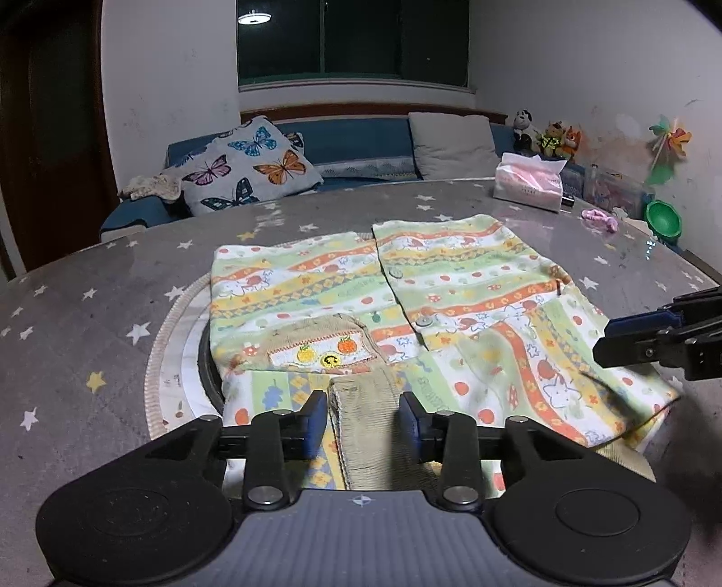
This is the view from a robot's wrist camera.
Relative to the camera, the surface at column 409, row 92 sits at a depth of 2233 millimeters.
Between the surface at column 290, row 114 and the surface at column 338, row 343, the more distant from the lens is the surface at column 290, row 114.
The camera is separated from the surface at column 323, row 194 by 518 millimeters.
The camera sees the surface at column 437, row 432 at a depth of 103 millimeters.
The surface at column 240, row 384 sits 178 millimeters from the camera.
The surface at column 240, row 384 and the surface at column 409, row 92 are 2790 millimeters apart.
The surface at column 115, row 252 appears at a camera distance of 380 millimeters.
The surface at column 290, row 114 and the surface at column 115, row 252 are 1840 millimeters apart.
